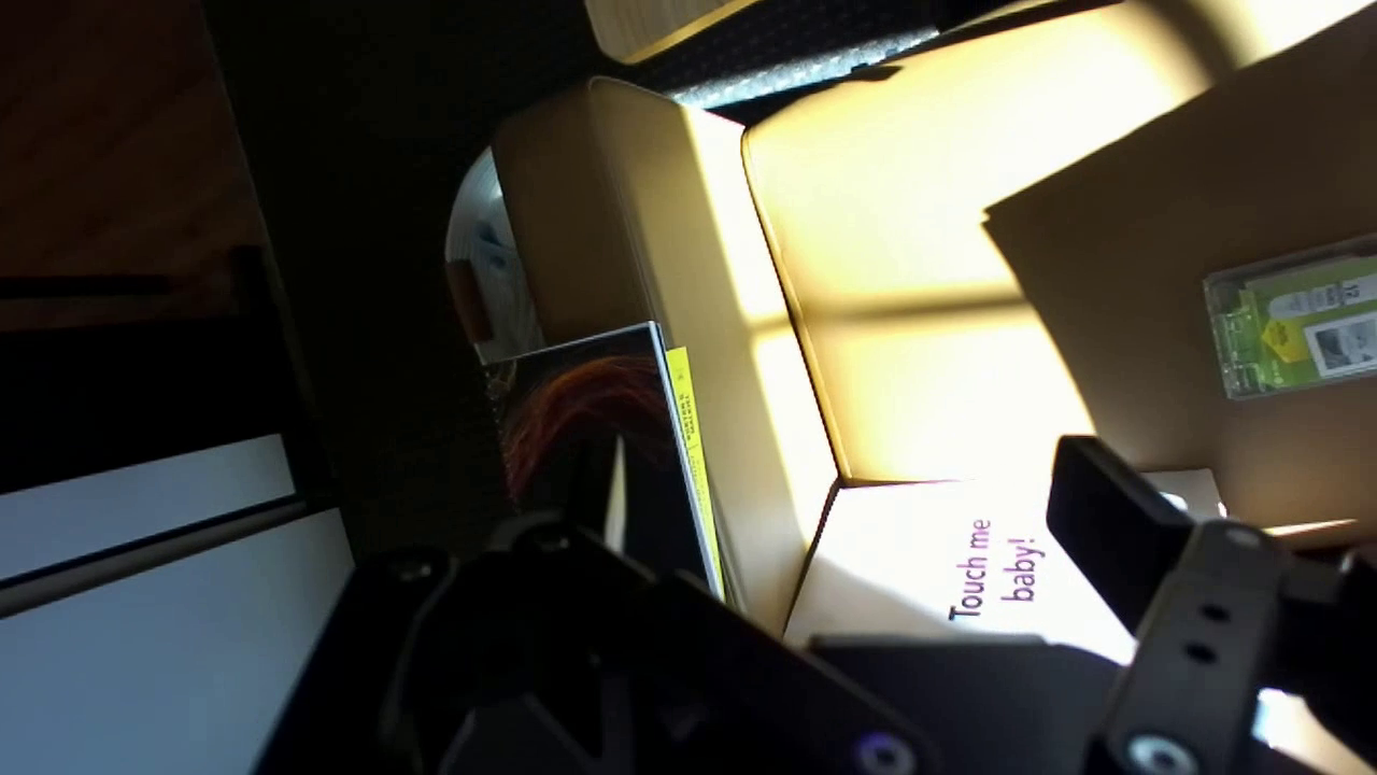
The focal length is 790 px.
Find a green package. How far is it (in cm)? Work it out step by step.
Pixel: (1302, 316)
Edges: (1287, 256), (1314, 384)
Size in the image = √((1314 - 1287)² + (384 - 256)²) = 131 px
True size ≈ 9.3 cm
Distance = focal length × true size / size in the image = 790 × 9.3 / 131 = 56.1 cm
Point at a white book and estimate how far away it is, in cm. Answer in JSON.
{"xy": [914, 549], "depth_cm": 64.3}
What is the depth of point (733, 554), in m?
0.563
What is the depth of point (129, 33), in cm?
202.1
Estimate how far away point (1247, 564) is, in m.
0.111
